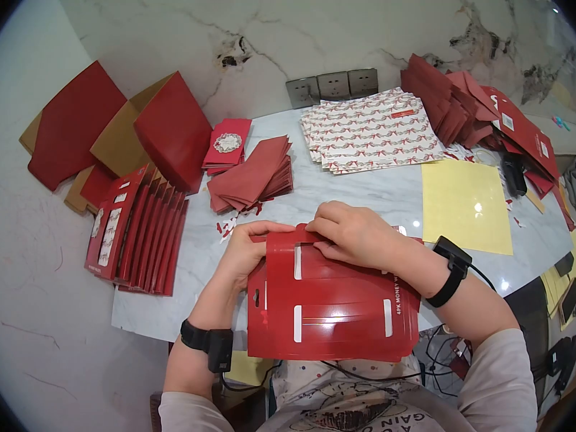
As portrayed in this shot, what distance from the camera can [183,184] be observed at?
0.478 metres

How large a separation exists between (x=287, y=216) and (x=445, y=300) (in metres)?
0.302

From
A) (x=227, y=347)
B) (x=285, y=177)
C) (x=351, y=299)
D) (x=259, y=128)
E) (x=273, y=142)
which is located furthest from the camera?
(x=259, y=128)

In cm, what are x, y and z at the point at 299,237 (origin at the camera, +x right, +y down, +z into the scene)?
(1.8, 3.2, 33.6)

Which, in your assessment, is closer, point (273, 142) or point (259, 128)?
point (273, 142)

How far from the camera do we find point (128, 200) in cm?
33.6

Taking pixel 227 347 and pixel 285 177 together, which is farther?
pixel 285 177

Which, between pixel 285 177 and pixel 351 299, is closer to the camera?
pixel 351 299

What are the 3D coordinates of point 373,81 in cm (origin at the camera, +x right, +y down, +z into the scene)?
(24.0, -37.2, 50.0)

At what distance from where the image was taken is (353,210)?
0.282 m

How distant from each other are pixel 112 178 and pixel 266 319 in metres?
0.501

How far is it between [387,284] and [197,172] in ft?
1.600

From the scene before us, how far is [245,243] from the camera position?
317 mm

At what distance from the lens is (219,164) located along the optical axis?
503mm

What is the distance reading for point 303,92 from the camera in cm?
54.2

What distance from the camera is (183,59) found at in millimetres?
470

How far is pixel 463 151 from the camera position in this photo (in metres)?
0.384

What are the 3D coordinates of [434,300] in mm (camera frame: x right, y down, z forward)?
(196, 114, 233)

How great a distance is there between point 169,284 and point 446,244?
507mm

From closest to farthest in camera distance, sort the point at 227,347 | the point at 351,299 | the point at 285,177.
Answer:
1. the point at 227,347
2. the point at 351,299
3. the point at 285,177

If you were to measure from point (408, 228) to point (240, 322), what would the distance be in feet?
1.060

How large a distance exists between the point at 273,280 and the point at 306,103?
494mm

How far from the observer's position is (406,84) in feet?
1.555
